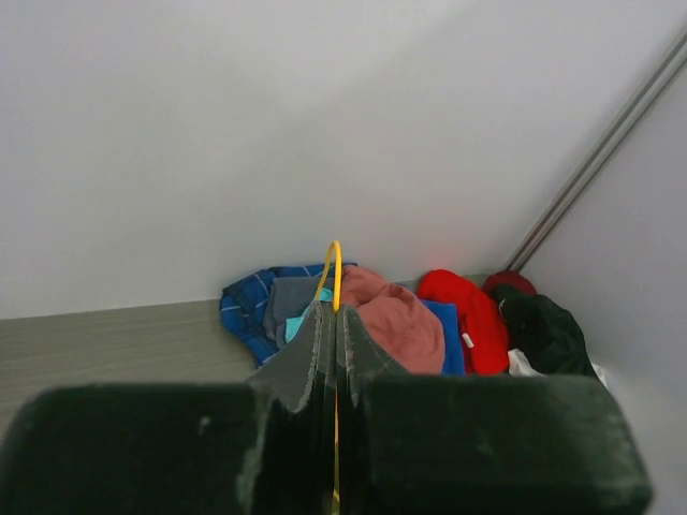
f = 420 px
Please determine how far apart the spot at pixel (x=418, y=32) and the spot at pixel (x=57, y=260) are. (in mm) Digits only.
599
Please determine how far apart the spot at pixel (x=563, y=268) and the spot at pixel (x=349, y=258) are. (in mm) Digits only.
450
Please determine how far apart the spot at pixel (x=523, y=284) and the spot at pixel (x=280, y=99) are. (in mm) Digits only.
682
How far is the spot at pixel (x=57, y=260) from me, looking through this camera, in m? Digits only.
0.622
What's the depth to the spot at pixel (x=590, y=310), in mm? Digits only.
816
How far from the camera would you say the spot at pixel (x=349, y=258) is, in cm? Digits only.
81.4
